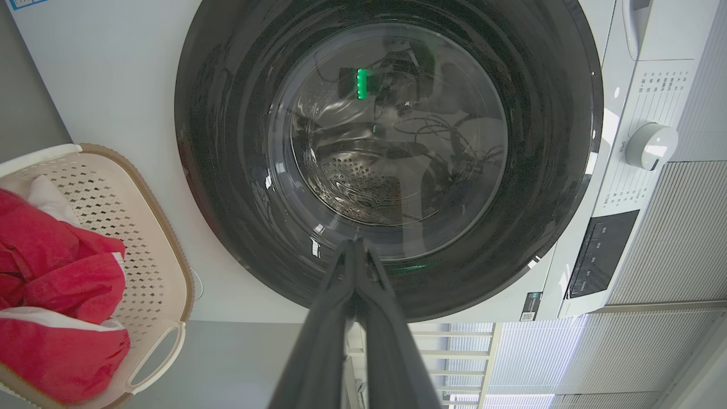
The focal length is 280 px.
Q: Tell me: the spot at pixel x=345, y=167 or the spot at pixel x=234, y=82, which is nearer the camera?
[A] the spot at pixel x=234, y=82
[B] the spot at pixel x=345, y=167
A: [A] the spot at pixel x=234, y=82
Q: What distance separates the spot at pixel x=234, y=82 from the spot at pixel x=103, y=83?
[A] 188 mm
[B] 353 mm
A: [A] 188 mm
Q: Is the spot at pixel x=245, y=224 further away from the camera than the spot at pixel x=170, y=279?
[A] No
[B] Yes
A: [A] No
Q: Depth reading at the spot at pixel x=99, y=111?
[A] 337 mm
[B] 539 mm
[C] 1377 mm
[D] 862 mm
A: [A] 337 mm
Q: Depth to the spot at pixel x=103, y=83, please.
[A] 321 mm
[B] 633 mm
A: [A] 321 mm
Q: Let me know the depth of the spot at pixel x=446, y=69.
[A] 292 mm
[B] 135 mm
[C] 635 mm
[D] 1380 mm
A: [A] 292 mm
